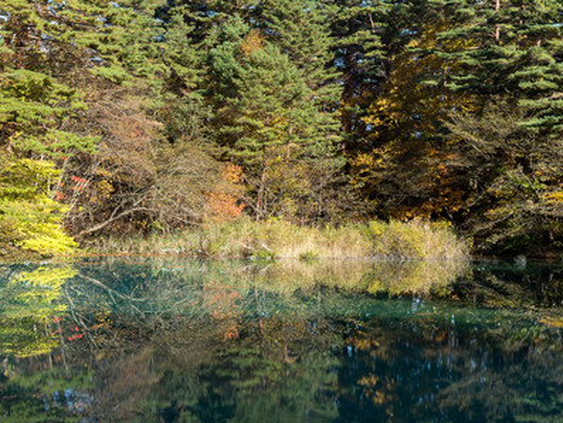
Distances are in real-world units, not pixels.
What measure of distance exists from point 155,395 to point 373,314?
6757mm

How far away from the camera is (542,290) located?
18166 mm

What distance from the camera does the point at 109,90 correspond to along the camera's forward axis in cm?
2741

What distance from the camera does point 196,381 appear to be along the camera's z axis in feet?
27.3

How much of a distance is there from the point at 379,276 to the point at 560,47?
43.6 ft

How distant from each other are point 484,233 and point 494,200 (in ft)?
5.36

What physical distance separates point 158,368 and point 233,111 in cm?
2505

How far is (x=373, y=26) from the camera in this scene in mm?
39846

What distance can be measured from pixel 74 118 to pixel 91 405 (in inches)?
822

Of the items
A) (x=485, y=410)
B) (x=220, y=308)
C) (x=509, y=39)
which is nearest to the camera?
(x=485, y=410)

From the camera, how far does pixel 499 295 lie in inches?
659

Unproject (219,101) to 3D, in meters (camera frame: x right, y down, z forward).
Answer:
(-3.27, -5.79, 35.26)

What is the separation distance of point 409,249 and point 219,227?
308 inches

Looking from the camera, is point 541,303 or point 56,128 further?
point 56,128

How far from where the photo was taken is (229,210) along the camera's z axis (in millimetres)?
31150

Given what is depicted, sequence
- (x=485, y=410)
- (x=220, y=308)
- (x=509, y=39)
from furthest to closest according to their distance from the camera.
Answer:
(x=509, y=39) > (x=220, y=308) > (x=485, y=410)

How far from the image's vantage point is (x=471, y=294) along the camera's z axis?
55.4ft

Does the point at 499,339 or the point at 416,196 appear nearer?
the point at 499,339

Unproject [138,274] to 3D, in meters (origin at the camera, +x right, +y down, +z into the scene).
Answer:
(-4.37, 1.91, 20.92)

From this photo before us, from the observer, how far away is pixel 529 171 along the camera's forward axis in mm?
28969

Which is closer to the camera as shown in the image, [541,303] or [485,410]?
[485,410]

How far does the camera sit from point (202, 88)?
36.0 metres

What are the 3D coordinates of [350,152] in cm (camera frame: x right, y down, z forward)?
(394, -334, 3802)
